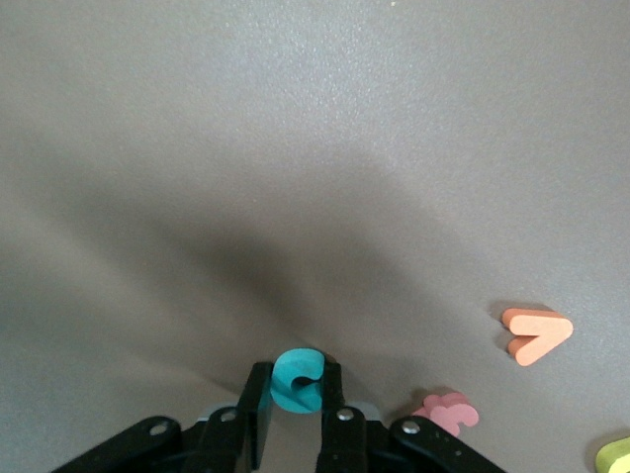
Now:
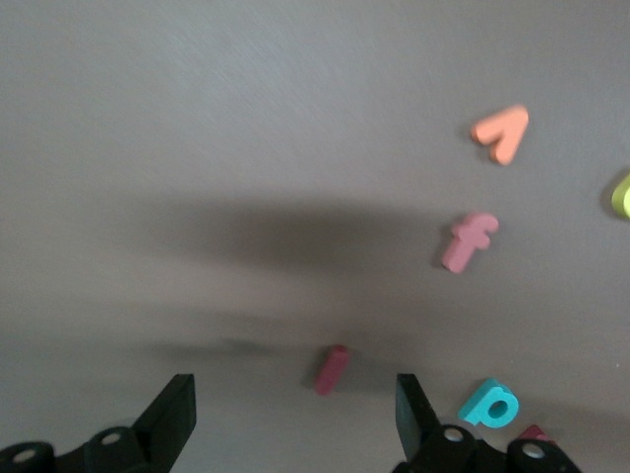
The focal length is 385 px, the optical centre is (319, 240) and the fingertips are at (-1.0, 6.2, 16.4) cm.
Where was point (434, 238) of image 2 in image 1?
[404, 395]
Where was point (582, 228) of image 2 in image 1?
[553, 465]
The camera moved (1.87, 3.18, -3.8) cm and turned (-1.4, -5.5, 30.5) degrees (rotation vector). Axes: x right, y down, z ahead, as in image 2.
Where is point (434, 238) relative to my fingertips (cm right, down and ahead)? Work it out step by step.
In image 1: (404, 395)
Lens distortion: small
With the camera's turn undone = (404, 395) rotated by (1.4, 5.5, -30.5) degrees = (508, 314)
Disparity in y = 314 - 238 = 76 px
Pixels from centre = 314 - 240 = 74 px
Depth = (focal length · move down - pixels from centre · move ahead) / disparity = (385 · 3.18 - 74 · (-3.8)) / 76 = (1224.3 - (-281.2)) / 76 = 1505.5 / 76 = 19.8 cm
Right of the camera = (x - centre x) · depth / focal length = (434 - 319) · 19.8 / 385 = 5.9 cm
Down from the camera = (y - centre y) · depth / focal length = (238 - 240) · 19.8 / 385 = -0.1 cm
Offset = (right, down, depth) - fingertips = (5.9, -0.1, 19.8) - (-1.0, 6.2, 16.4) = (6.9, -6.3, 3.4) cm
Would the fingertips close on that exact spot? no
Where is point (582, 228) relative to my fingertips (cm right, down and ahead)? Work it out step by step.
In image 1: (553, 465)
Lens distortion: small
With the camera's turn undone = (553, 465) rotated by (1.4, 5.5, -30.5) degrees = (691, 301)
Disparity in x = 691 - 582 = 109 px
Pixels from centre = 691 - 319 = 372 px
Depth = (focal length · move right - pixels from centre · move ahead) / disparity = (385 · 1.87 - 372 · (-3.8)) / 109 = (719.95 - (-1413.6)) / 109 = 2133.55 / 109 = 19.6 cm
Right of the camera ≈ 13.6 cm
Down from the camera ≈ -0.7 cm
Offset = (right, down, depth) - fingertips = (13.6, -0.7, 19.6) - (-1.0, 6.2, 16.4) = (14.6, -6.9, 3.2) cm
Would the fingertips close on that exact spot? no
